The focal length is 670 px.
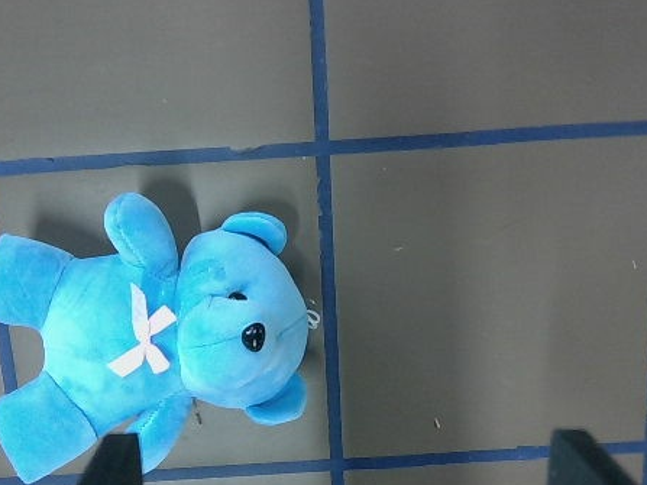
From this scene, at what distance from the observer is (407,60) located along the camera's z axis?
0.467 meters

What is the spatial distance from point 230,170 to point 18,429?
0.217 metres

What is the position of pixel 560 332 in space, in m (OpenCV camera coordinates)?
(0.171, 0.065, 0.489)

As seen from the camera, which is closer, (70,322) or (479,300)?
(70,322)

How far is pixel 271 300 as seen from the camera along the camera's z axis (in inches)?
16.42

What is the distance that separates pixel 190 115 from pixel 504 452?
333mm

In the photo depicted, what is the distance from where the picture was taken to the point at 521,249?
0.483 metres

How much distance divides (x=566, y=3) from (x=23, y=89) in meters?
0.373

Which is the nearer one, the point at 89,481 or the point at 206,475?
the point at 89,481

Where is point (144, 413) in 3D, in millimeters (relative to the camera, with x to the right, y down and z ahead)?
(-119, 113, 432)

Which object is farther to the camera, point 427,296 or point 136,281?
point 427,296

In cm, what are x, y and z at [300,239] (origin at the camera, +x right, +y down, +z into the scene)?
(-1.6, -0.2, 47.2)

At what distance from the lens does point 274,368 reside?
0.417 m

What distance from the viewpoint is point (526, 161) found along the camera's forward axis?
478mm

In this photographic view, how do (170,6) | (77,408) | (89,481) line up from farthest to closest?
(170,6)
(77,408)
(89,481)

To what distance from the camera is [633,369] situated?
49.4 cm

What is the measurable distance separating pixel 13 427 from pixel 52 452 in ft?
0.093

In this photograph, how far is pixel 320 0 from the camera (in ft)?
1.511

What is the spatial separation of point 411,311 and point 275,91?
18.1cm

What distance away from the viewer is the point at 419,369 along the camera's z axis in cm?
48.5

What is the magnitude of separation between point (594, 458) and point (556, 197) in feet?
1.233

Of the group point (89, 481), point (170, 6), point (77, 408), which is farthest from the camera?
point (170, 6)

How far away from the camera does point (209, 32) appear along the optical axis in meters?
0.458
